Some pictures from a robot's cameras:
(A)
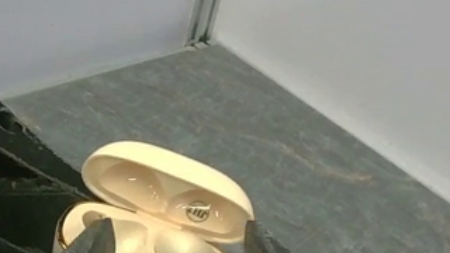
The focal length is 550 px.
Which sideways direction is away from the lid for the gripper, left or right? right
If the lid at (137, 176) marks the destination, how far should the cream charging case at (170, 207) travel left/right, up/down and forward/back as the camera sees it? left: 10 millimetres, up: 9 millimetres, back: 3 millimetres
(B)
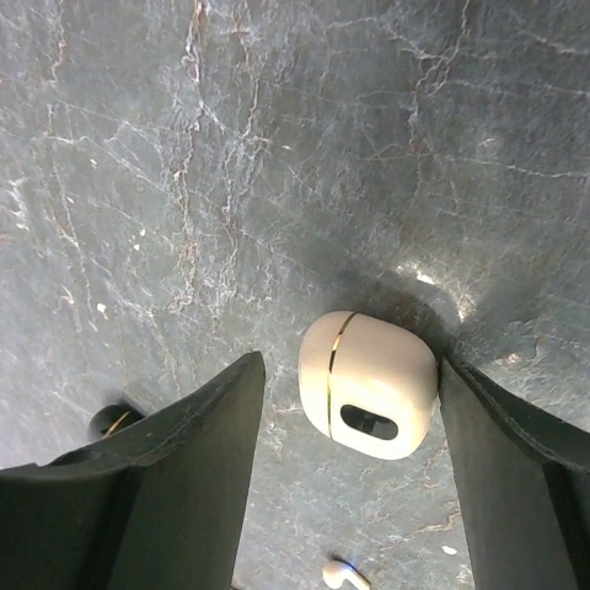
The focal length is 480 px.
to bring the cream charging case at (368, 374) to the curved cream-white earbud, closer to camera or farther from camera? farther
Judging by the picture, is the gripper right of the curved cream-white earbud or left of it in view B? right
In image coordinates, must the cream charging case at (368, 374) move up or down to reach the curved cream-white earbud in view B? down
